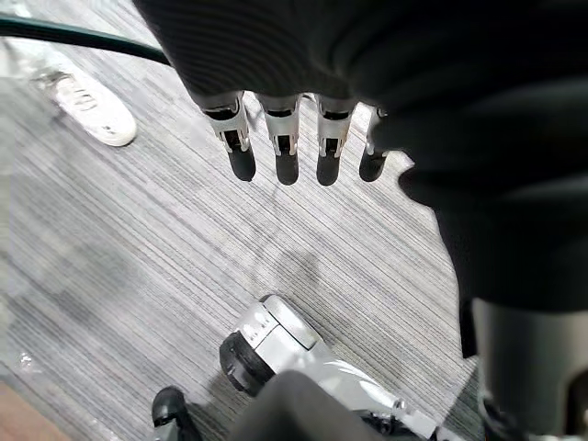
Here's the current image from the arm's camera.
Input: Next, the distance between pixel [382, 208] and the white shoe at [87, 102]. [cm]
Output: 70.5 centimeters
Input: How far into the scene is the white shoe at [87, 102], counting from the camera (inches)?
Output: 23.7 inches
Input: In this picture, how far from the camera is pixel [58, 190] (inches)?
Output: 22.2 inches
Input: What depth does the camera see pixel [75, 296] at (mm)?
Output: 538 millimeters
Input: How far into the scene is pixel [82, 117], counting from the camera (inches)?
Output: 23.4 inches
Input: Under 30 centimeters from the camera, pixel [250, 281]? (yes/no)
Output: No
